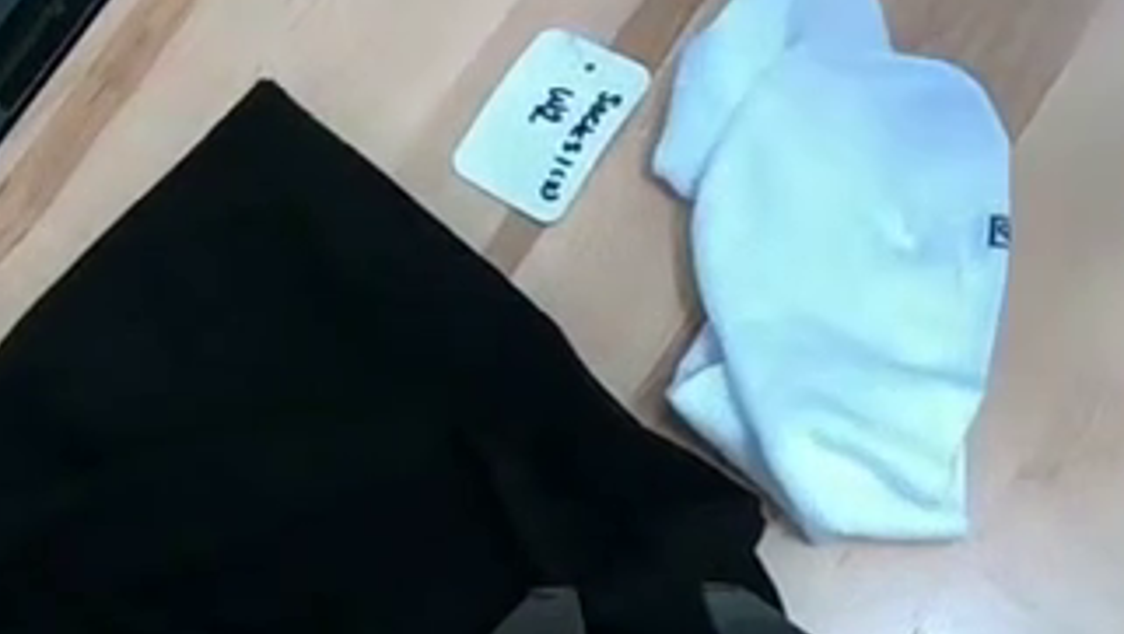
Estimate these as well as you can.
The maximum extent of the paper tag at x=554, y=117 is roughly 2 inches.
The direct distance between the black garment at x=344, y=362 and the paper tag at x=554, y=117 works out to 3 inches.
